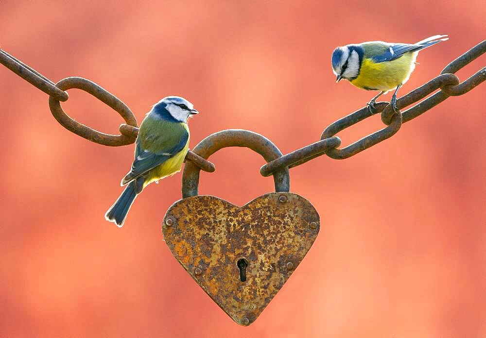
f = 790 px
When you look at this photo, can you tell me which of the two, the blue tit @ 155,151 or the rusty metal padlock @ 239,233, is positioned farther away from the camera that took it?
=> blue tit
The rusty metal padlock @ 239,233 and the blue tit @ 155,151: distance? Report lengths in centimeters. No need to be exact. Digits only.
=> 16
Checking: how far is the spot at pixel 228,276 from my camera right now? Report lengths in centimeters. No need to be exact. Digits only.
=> 56
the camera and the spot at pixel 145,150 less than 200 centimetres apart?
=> Yes
